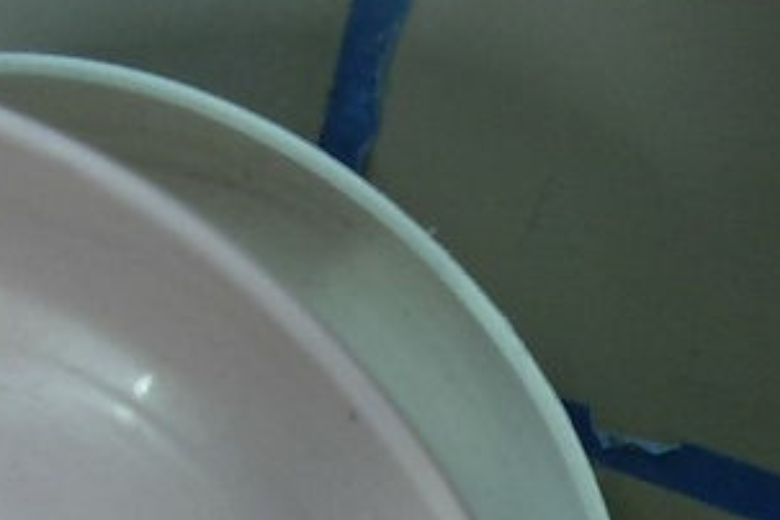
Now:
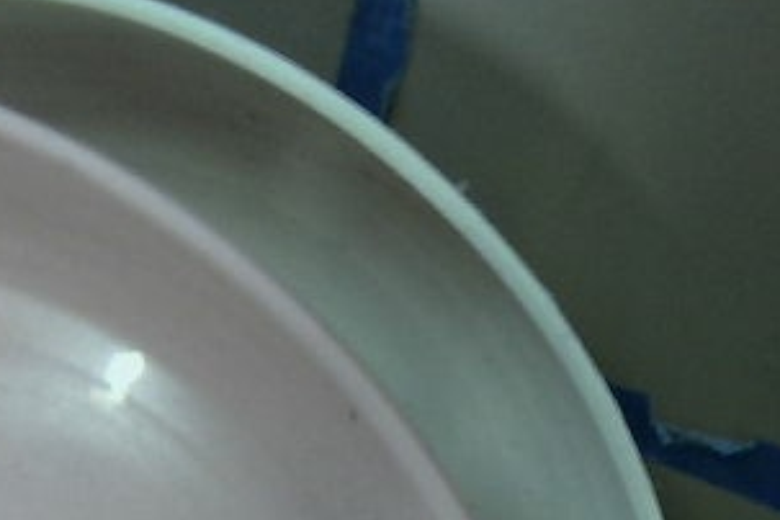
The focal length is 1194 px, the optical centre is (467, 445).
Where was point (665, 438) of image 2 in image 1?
[604, 443]
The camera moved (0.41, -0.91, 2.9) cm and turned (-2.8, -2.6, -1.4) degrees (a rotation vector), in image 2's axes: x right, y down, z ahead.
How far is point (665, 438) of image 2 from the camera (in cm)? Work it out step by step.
In image 1: (604, 443)
Lens distortion: small
Corrected for the turn = (604, 443) rotated by (2.8, 2.6, 1.4) degrees = (660, 388)
Shift in y = 388 - 438 = -50 px
Pixels from centre = 388 - 445 = -57 px
Depth = (focal length * move down - pixels from centre * move ahead) / shift = (1194 * (-0.91) - (-57) * 2.9) / (-50) = (-1086.54 - (-165.3)) / (-50) = -921.24 / (-50) = 18.4 cm
